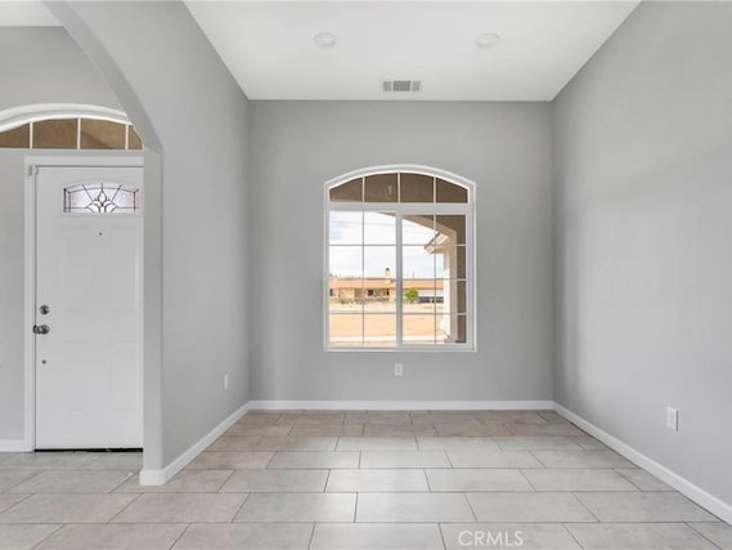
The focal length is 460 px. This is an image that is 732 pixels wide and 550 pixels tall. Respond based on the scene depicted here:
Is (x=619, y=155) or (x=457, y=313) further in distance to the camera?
(x=457, y=313)

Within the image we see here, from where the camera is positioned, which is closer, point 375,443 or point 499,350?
point 375,443

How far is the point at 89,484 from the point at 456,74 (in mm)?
4179

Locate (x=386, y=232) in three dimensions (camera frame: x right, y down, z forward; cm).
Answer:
(22, -45, 485)

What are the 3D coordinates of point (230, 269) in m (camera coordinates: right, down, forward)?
(-1.21, -0.05, 4.15)

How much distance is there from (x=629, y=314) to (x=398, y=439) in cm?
198

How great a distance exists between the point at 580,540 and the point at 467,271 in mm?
2914

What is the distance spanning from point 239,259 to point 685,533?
12.4 feet

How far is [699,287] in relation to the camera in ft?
8.41

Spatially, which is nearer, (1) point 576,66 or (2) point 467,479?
(2) point 467,479

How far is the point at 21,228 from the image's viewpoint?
137 inches

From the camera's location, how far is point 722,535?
7.32ft

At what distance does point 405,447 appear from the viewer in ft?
11.6

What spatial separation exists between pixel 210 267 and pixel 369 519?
7.26 ft

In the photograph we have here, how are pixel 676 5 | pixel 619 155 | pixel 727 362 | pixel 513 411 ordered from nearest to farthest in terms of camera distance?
pixel 727 362, pixel 676 5, pixel 619 155, pixel 513 411

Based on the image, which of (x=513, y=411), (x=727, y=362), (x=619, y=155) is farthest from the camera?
(x=513, y=411)

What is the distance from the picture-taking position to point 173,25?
9.92 ft

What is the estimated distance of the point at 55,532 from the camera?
2.32 metres

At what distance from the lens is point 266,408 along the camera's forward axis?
15.3ft

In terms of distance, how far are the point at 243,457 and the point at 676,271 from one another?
312cm

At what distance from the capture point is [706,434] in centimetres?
249

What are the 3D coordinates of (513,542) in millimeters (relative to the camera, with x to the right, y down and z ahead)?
(702, 1269, 2183)

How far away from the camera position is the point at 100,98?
3534 mm
